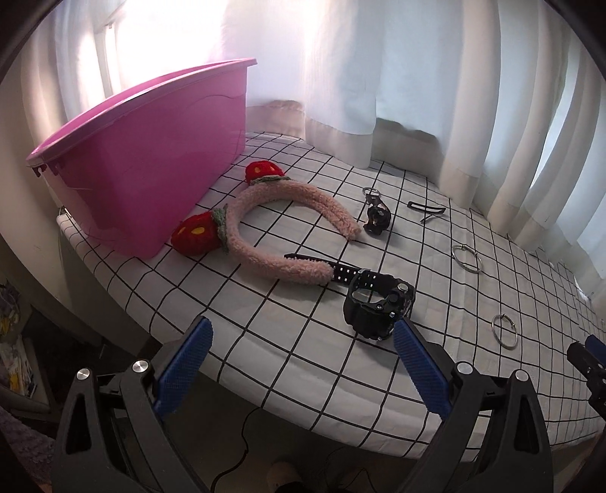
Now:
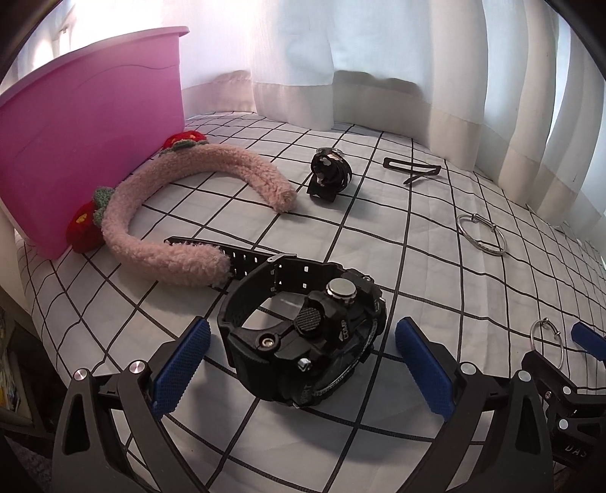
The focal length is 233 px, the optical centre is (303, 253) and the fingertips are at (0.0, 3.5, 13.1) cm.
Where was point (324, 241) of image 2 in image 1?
[376, 260]
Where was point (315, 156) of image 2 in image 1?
[374, 207]
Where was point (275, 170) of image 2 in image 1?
[346, 211]
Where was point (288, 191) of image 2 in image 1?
[357, 228]
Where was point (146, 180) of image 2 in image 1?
[245, 203]
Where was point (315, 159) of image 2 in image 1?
[373, 210]
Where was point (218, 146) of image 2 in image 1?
[299, 183]
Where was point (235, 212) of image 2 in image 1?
[320, 237]
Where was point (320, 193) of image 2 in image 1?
[372, 229]
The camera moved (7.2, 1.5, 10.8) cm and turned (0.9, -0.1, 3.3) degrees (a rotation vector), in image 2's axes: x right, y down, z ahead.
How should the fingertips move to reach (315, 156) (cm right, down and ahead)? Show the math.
Same point in image 1: (374, 207)
Lens distortion: small
Without the rotation = (374, 207) rotated by (-0.9, 0.1, -3.3) degrees = (372, 207)
Shift in x = 372 − 315 = 57 px
Pixels from centre = 372 − 303 = 69 px
Depth = (focal length × move right − pixels from centre × move ahead) ÷ shift = (233 × 7.2 − 69 × 10.8) ÷ 57 = (1677.6 − 745.2) ÷ 57 = 932.4 ÷ 57 = 16.4 cm
Right of the camera ≈ 0.9 cm
Down from the camera ≈ -7.3 cm
Offset = (right, down, depth) − fingertips = (0.9, -7.3, 16.4) − (0.0, 3.5, 13.1) = (0.9, -10.8, 3.3) cm
Between the fingers? no
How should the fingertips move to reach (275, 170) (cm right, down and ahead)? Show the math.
Same point in image 1: (346, 211)
Lens distortion: small
Without the rotation = (346, 211) rotated by (-0.9, 0.1, -3.3) degrees = (344, 212)
Shift in x = 344 − 275 = 69 px
Pixels from centre = 344 − 303 = 41 px
Depth = (focal length × move right − pixels from centre × move ahead) ÷ shift = (233 × 7.2 − 41 × 10.8) ÷ 69 = (1677.6 − 442.8) ÷ 69 = 1234.8 ÷ 69 = 17.9 cm
Right of the camera ≈ -2.3 cm
Down from the camera ≈ -6.8 cm
Offset = (right, down, depth) − fingertips = (-2.3, -6.8, 17.9) − (0.0, 3.5, 13.1) = (-2.3, -10.3, 4.8) cm
Between the fingers? no
